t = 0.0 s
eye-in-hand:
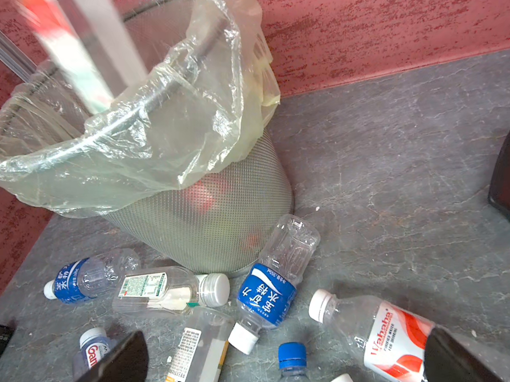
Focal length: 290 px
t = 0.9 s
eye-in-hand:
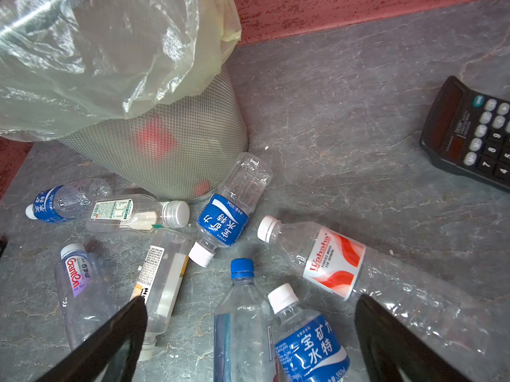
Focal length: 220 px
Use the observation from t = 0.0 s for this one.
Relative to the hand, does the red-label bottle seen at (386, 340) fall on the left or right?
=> right
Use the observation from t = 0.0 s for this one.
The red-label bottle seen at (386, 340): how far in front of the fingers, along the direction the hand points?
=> 111 millimetres
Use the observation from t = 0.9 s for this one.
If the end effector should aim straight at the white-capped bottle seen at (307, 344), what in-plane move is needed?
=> 58 millimetres to the right, 132 millimetres down
